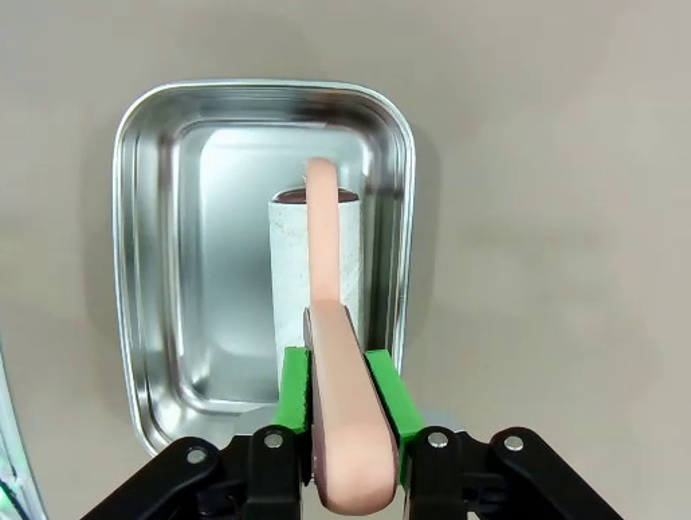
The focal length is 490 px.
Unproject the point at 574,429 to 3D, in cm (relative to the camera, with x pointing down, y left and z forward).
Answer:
(11.6, -15.8, 29.5)

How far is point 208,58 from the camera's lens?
0.23 metres

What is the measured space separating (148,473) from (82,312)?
203 mm

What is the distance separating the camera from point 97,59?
0.23m

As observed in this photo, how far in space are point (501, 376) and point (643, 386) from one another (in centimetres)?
11.8

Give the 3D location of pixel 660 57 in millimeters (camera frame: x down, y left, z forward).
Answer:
(-130, -202, 246)

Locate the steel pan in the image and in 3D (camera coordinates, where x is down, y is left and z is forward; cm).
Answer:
(149, 268), at (0.4, 9.7, 22.9)

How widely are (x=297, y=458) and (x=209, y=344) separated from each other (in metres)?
0.18

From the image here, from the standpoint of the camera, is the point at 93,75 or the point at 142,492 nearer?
the point at 142,492

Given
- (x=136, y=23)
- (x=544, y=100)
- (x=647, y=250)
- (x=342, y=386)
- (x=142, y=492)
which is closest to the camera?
(x=142, y=492)

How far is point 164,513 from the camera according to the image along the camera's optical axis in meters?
0.08

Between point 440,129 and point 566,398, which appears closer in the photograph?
point 440,129

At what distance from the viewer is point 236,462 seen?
100mm

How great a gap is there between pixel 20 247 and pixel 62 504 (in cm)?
19.2

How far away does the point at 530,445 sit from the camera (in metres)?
0.10

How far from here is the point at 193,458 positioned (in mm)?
96

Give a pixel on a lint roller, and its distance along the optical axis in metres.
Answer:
[329, 335], 0.148 metres

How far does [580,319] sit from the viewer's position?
27.7cm

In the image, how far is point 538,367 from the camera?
0.926 feet
